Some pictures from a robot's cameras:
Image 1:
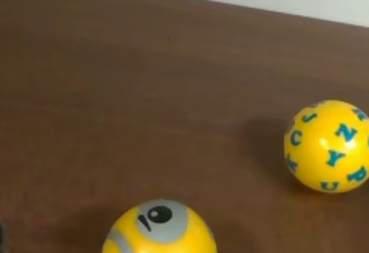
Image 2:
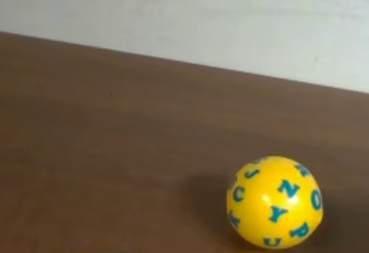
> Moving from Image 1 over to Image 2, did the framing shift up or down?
Up
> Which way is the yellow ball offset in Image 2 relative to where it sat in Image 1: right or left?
Left
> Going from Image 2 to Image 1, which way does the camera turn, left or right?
Left
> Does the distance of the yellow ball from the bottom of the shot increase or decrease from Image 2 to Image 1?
Increase
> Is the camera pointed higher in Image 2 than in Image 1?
Yes
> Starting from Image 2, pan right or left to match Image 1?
Left
